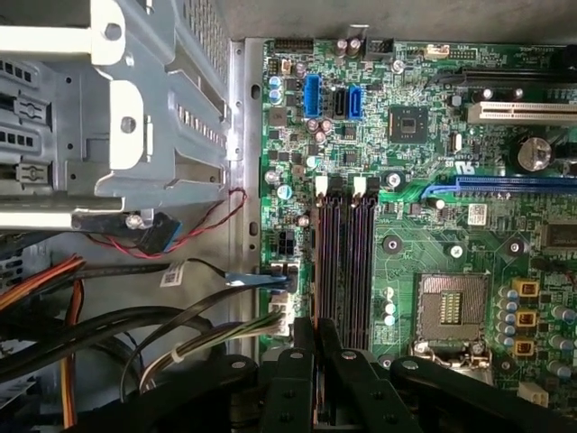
Depth to point (x=279, y=38), please.
(A) 11.3 centimeters
(B) 20.4 centimeters

B

Please tell me the depth of point (x=457, y=124) as seen from the camera.
(A) 49.3 centimeters
(B) 32.3 centimeters
(C) 21.1 centimeters

C

Find the real distance, not the image one, between point (x=279, y=38) and point (x=279, y=73).
(A) 0.9 centimeters
(B) 0.4 centimeters
(C) 0.2 centimeters
(D) 1.9 centimeters

D

If I'm looking through this camera, how far away is point (x=419, y=353)?
(A) 10.6 centimeters
(B) 22.1 centimeters
(C) 5.1 centimeters
(D) 2.5 centimeters

B

How far is it from point (x=419, y=353) over to point (x=402, y=237)?
(A) 4.6 centimeters
(B) 2.9 centimeters
(C) 7.3 centimeters

C

depth from camera for point (x=223, y=116)
(A) 19.3 centimeters
(B) 37.9 centimeters

A

What depth does the camera see point (x=516, y=293) at?
(A) 40.3 centimeters
(B) 21.1 centimeters
(C) 76.9 centimeters

B

So how far is point (x=457, y=124) from point (x=223, y=116)?
(A) 13.8 centimeters
(B) 8.5 centimeters

A

